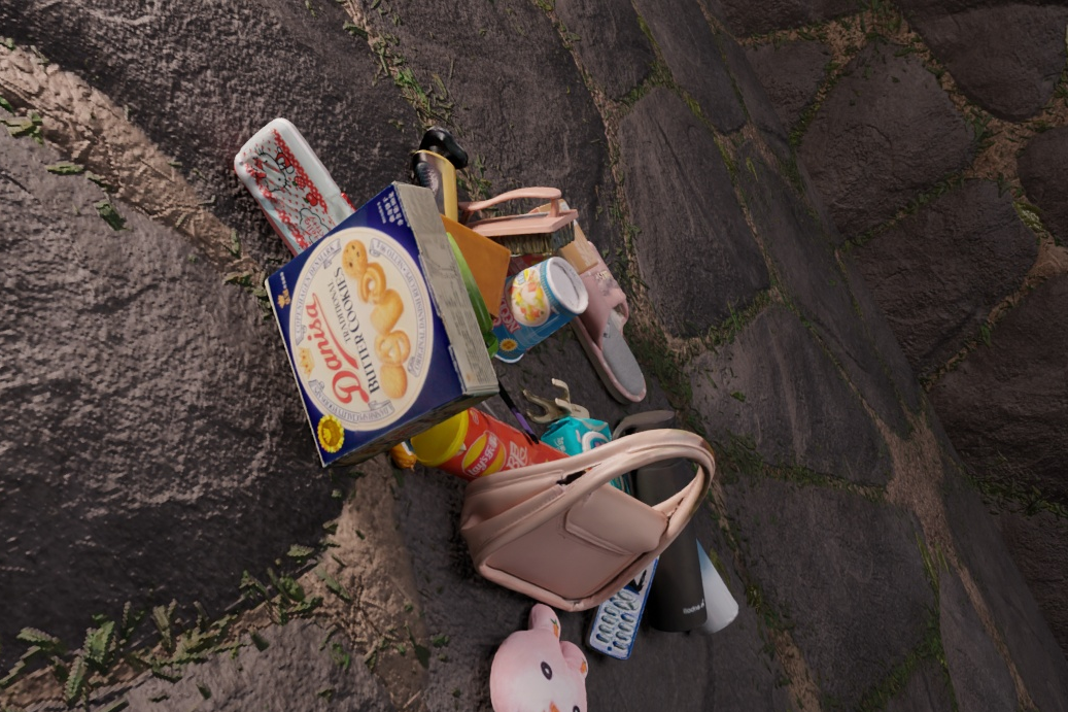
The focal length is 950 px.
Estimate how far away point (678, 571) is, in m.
1.112
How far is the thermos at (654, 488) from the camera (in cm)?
106.7
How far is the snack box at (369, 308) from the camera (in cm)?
78.3
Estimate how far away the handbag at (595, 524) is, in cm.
89.5
